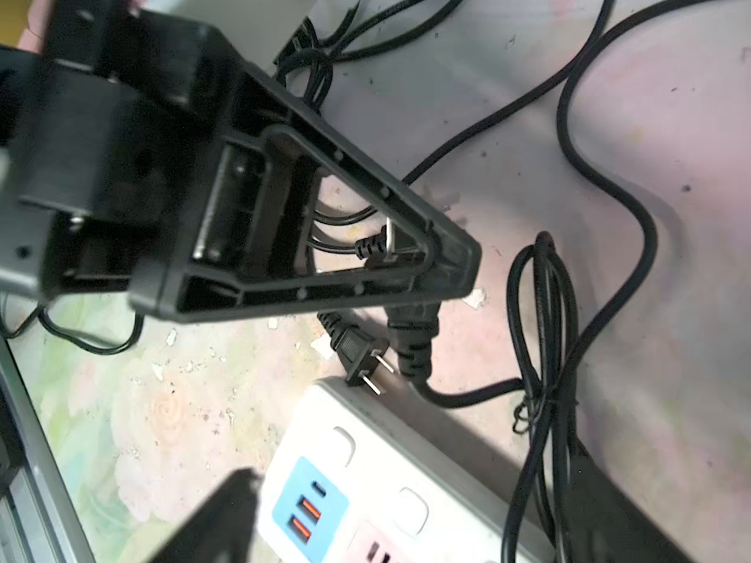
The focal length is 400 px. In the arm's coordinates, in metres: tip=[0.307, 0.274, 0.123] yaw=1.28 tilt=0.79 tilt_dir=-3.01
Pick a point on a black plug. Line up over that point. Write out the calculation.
Black plug: at (413, 334)
Where the gripper would land: (487, 419)
Gap right in the picture ≈ -0.011 m
Gap up in the picture ≈ 0.034 m
Picture right, in the arm's axes = (cos(yaw), sin(yaw)) = (cos(1.28), sin(1.28)) = (0.287, 0.958)
Picture up, in the arm's axes = (-sin(yaw), cos(yaw)) = (-0.958, 0.287)
Move = gap right · picture right + gap up · picture up = -0.011 · (0.287, 0.958) + 0.034 · (-0.958, 0.287) = (-0.036, -0.001) m
Goal = tip + move = (0.307, 0.274) + (-0.036, -0.001) = (0.271, 0.273) m
Length of the move = √((-0.036)² + (-0.001)²) = 0.036 m
Lined up before moving (within 0.02 m)? 0.036 ≥ 0.02, so no
